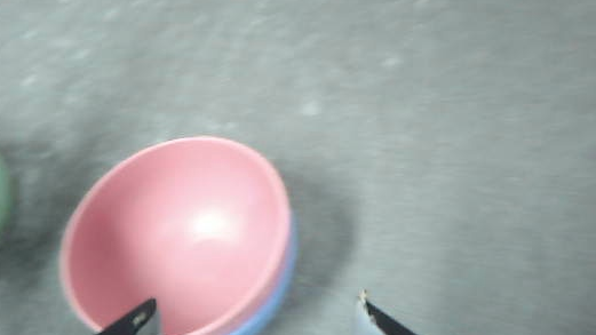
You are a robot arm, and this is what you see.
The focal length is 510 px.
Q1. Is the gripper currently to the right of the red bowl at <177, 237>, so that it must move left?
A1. Yes

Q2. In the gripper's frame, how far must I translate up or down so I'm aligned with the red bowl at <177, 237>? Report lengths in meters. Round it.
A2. Down: 0.09 meters

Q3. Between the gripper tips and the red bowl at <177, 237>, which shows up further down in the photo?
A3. The gripper tips

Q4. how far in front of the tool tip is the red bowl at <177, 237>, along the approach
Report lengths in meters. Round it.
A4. 0.25 meters

